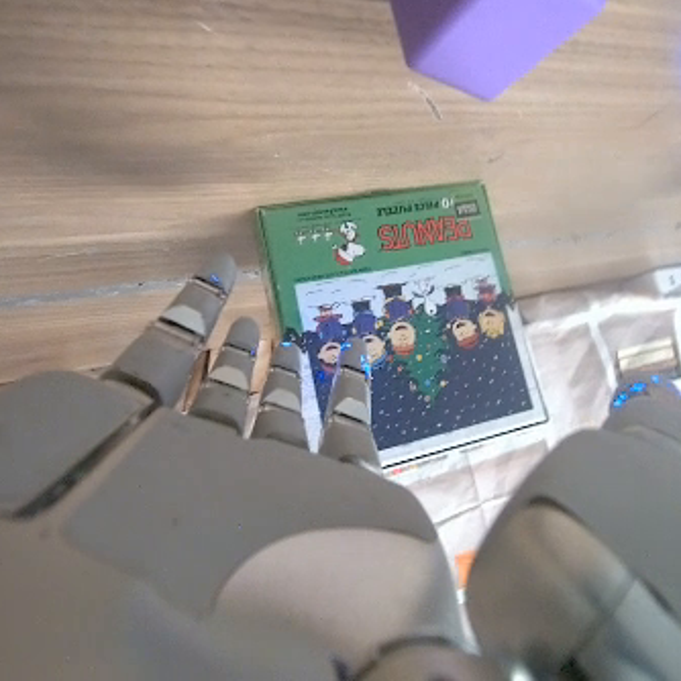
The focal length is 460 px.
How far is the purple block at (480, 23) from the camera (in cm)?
12.2
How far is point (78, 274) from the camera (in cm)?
29.7
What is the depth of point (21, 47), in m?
0.140
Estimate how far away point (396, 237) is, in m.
0.282
